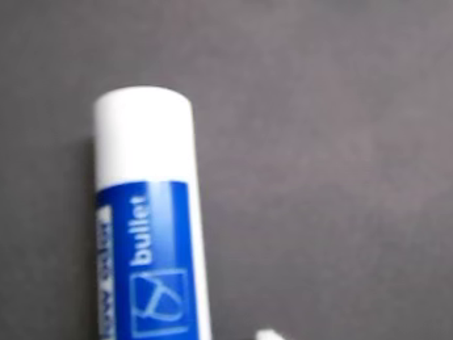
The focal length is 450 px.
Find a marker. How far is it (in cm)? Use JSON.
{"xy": [155, 334], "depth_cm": 6.3}
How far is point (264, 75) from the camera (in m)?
0.091
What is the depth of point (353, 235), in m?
0.085
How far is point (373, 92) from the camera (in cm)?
9.3
